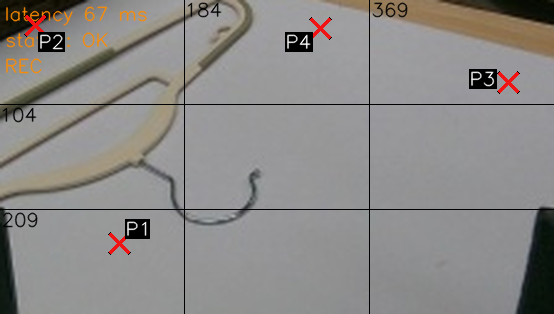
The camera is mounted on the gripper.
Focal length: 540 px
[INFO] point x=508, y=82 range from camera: 38.1 cm.
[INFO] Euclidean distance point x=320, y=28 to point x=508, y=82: 14.8 cm.
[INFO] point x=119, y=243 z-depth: 26.9 cm.
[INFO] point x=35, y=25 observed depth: 47.1 cm.
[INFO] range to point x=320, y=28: 45.0 cm.
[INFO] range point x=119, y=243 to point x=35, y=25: 29.3 cm.
